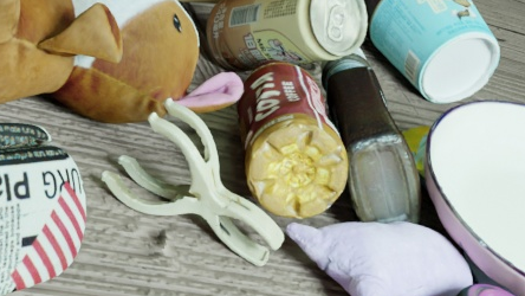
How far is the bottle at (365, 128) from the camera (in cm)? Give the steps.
Edges: (352, 53), (393, 222)
Physical size ~ 11.7 cm
Size in the image = sqrt((393 - 352)**2 + (222 - 53)**2) = 174 px
Focal length ~ 1080 px
Distance = focal length * physical size / size in the image = 1080 * 11.7 / 174 = 72.6 cm
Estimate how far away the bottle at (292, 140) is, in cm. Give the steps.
Edges: (283, 62), (303, 219)
Physical size ~ 9.8 cm
Size in the image = sqrt((303 - 283)**2 + (219 - 62)**2) = 158 px
Distance = focal length * physical size / size in the image = 1080 * 9.8 / 158 = 67.0 cm
